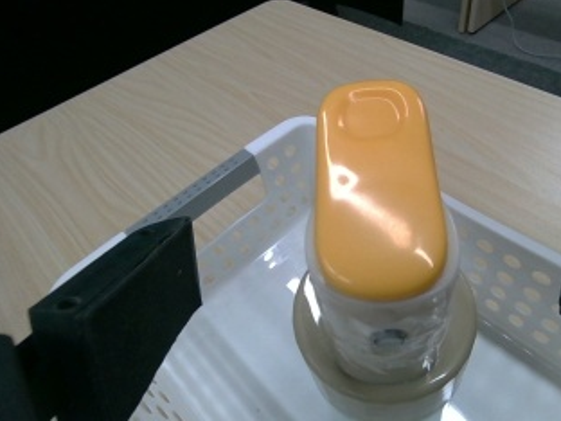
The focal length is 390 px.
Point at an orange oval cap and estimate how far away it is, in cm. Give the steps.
Location: (380, 218)
Opposite edges: (317, 190), (439, 190)
Span in the image = 439 - 317 = 122 px
Real span: about 2.5 cm
Distance from the camera = focal length * real span / span in the image = 390 * 2.5 / 122 = 8.0 cm
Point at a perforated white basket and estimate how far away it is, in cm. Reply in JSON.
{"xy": [234, 373], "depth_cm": 22.2}
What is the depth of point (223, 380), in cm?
21.9
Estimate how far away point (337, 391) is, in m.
0.118
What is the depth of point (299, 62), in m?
0.430
